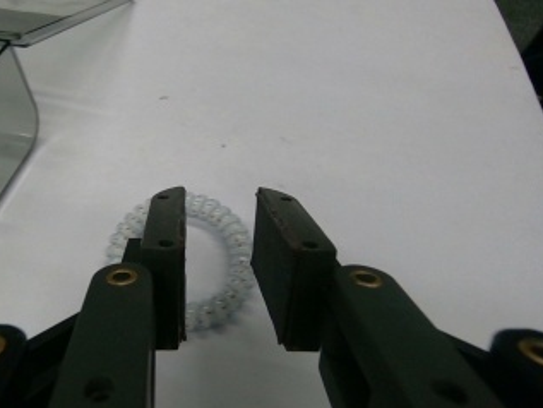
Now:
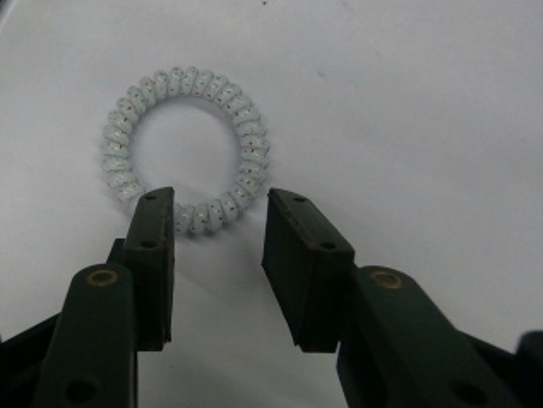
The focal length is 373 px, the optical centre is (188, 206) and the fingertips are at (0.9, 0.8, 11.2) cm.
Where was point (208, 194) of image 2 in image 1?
[209, 292]
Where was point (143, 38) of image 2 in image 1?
[132, 181]
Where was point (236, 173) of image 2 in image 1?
[230, 268]
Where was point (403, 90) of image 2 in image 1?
[348, 187]
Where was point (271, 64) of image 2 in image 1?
[239, 184]
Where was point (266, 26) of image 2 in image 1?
[228, 160]
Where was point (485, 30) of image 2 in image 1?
[392, 141]
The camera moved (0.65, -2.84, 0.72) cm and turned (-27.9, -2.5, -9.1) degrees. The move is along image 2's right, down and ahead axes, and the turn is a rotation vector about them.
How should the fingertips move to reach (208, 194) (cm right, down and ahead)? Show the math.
Same point in image 1: (209, 292)
Lens distortion: small
Corrected for the turn = (209, 292) rotated by (27.9, 2.5, 9.1) degrees = (227, 111)
Parallax in y = 111 − 194 = -83 px
Pixels from centre = 111 − 206 = -95 px
Depth = (focal length × move down − pixels from centre × move ahead) / parallax = (373 × (-2.84) − (-95) × 0.72) / (-83) = (-1059.32 − (-68.4)) / (-83) = -990.92 / (-83) = 11.9 cm
Right of the camera = (x − centre x) × depth / focal length = (208 − 188) × 11.9 / 373 = 0.6 cm
Down from the camera = (y − centre y) × depth / focal length = (194 − 206) × 11.9 / 373 = -0.4 cm
Offset = (right, down, depth) − fingertips = (0.6, -0.4, 11.9) − (0.9, 0.8, 11.2) = (-0.3, -1.2, 0.7) cm
Between the fingers? maybe
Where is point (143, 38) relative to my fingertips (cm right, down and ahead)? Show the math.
Same point in image 1: (132, 181)
Lens distortion: small
Corrected for the turn = (132, 181) rotated by (27.9, 2.5, 9.1) degrees = (162, -33)
Parallax in y = -33 − 38 = -71 px
Pixels from centre = -33 − 206 = -239 px
Depth = (focal length × move down − pixels from centre × move ahead) / parallax = (373 × (-2.84) − (-239) × 0.72) / (-71) = (-1059.32 − (-172.08)) / (-71) = -887.24 / (-71) = 12.5 cm
Right of the camera = (x − centre x) × depth / focal length = (143 − 188) × 12.5 / 373 = -1.5 cm
Down from the camera = (y − centre y) × depth / focal length = (38 − 206) × 12.5 / 373 = -5.6 cm
Offset = (right, down, depth) − fingertips = (-1.5, -5.6, 12.5) − (0.9, 0.8, 11.2) = (-2.4, -6.4, 1.3) cm
Between the fingers? no
